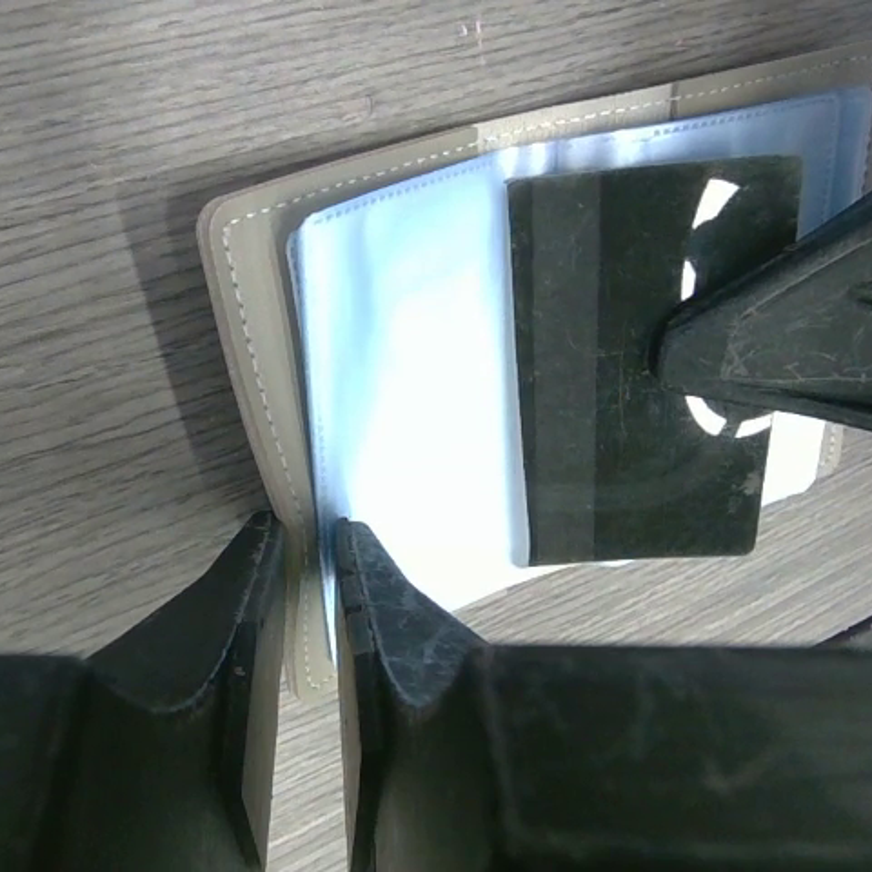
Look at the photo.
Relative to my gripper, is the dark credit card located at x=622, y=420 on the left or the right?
Right for the dark credit card located at x=622, y=420.

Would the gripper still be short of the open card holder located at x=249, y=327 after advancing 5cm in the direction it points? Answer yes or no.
No

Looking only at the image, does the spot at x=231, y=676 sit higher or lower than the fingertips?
The spot at x=231, y=676 is lower in the image.

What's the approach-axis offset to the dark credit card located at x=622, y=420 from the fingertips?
1.1in more.

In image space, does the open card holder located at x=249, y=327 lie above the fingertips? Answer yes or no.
Yes.

